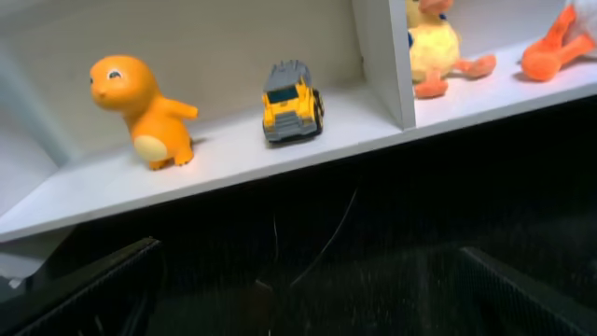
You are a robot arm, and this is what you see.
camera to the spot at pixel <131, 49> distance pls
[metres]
approximately 0.438 metres
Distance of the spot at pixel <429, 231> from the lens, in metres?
approximately 0.294 metres
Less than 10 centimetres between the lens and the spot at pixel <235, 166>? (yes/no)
no
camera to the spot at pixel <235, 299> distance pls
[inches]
approximately 11.6 inches
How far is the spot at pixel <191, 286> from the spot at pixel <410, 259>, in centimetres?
approximately 22.7 centimetres
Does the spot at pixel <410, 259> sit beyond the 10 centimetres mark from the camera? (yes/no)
yes
